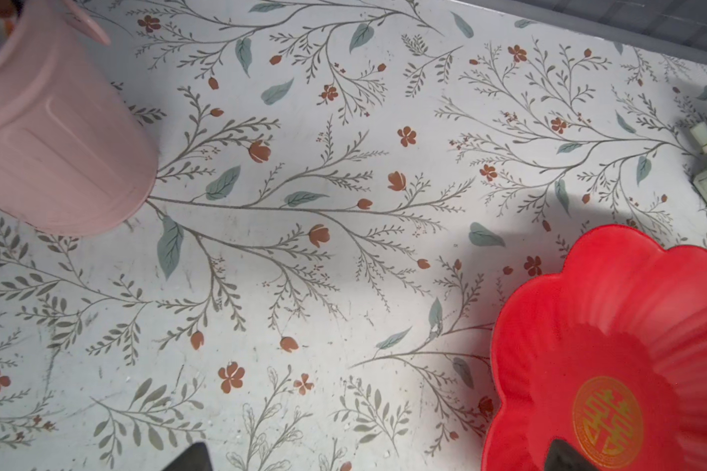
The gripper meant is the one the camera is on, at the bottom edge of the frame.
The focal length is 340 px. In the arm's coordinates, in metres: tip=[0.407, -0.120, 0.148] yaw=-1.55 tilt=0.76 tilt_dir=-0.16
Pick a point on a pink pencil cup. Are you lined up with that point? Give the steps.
Pink pencil cup: at (27, 135)
Spot straight below the gripper: (337, 409)
Offset right in the picture ≈ -0.141 m
Offset up in the picture ≈ 0.114 m
Picture right, in the arm's axes = (cos(yaw), sin(yaw)) = (cos(-1.55), sin(-1.55)) = (0.021, -1.000)
Picture up, in the arm's axes = (-sin(yaw), cos(yaw)) = (1.000, 0.021)
Move = offset right × picture right + offset up × picture up = -0.141 × (0.021, -1.000) + 0.114 × (1.000, 0.021) = (0.111, 0.143) m
New position = tip + move = (0.407, -0.120) + (0.111, 0.143) = (0.518, 0.023) m
Length of the move = √(0.111² + 0.143²) = 0.181 m
Lined up (within 0.02 m)? 0.181 ≥ 0.02, so no
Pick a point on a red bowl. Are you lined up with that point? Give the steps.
Red bowl: at (643, 365)
Spot straight below the gripper: (337, 409)
Offset right in the picture ≈ 0.242 m
Offset up in the picture ≈ 0.025 m
Picture right, in the arm's axes = (cos(yaw), sin(yaw)) = (cos(-1.55), sin(-1.55)) = (0.021, -1.000)
Picture up, in the arm's axes = (-sin(yaw), cos(yaw)) = (1.000, 0.021)
Move = offset right × picture right + offset up × picture up = 0.242 × (0.021, -1.000) + 0.025 × (1.000, 0.021) = (0.030, -0.241) m
New position = tip + move = (0.407, -0.120) + (0.030, -0.241) = (0.437, -0.361) m
Length of the move = √(0.030² + (-0.241)²) = 0.243 m
Lined up (within 0.02 m)? 0.243 ≥ 0.02, so no
